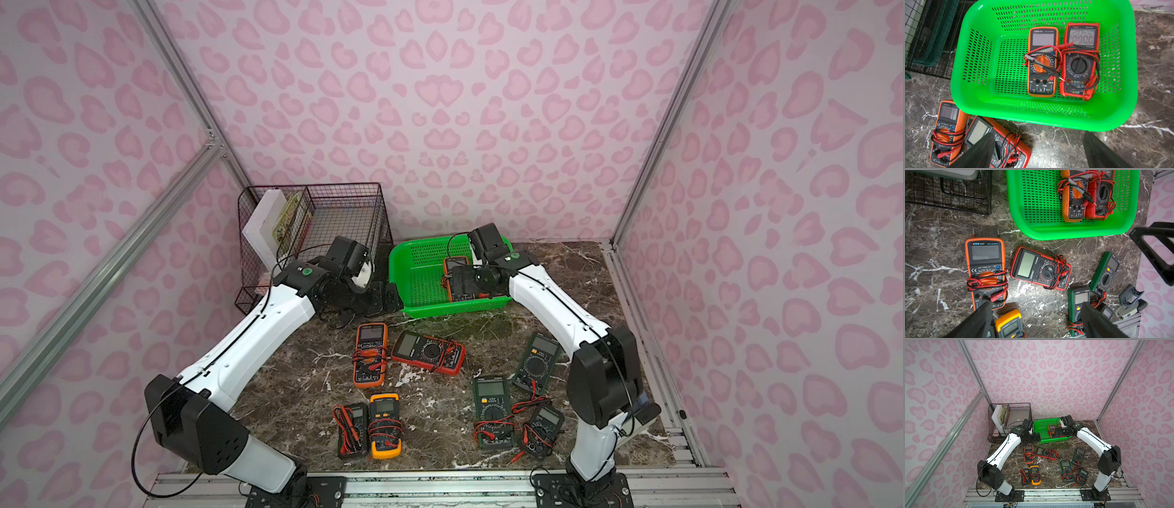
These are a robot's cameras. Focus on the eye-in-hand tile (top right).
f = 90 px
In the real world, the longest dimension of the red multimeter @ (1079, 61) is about 16.6cm.
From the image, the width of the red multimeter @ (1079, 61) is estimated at 7.7cm.
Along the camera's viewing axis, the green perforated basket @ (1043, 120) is 17.5cm out.
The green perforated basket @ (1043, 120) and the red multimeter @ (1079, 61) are 14.6cm apart.
